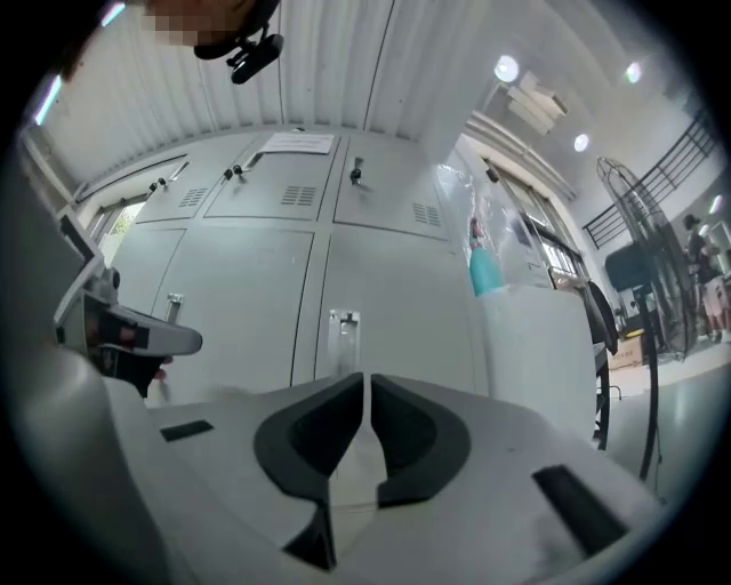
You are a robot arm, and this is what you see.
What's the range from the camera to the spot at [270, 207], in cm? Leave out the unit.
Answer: 30.7
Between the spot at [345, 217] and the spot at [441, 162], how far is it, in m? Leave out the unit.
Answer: 1.486
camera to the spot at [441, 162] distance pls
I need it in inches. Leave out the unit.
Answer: 48.6
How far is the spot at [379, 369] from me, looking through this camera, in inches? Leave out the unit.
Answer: 8.7
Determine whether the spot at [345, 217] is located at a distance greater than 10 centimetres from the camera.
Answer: yes
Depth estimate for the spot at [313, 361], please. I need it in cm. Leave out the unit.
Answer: 22.0
